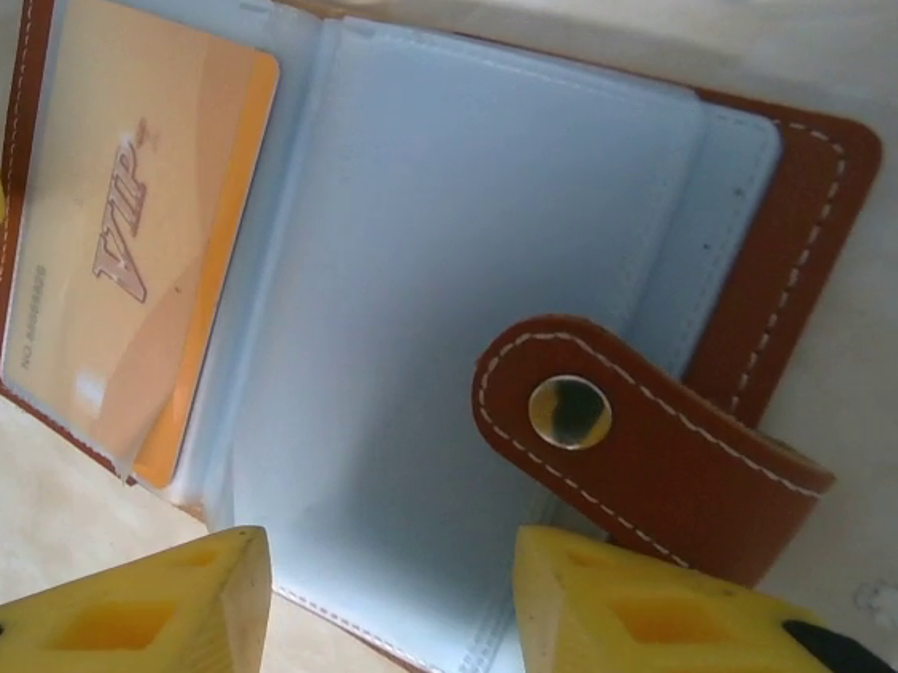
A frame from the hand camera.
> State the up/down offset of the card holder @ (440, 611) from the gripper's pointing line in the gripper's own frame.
down 0.5 inches
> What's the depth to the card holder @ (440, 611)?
3.9 inches
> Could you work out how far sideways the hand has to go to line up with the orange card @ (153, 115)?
left 1.7 inches
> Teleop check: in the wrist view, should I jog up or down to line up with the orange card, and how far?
up 2.2 inches
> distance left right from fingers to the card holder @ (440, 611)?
right 0.3 inches
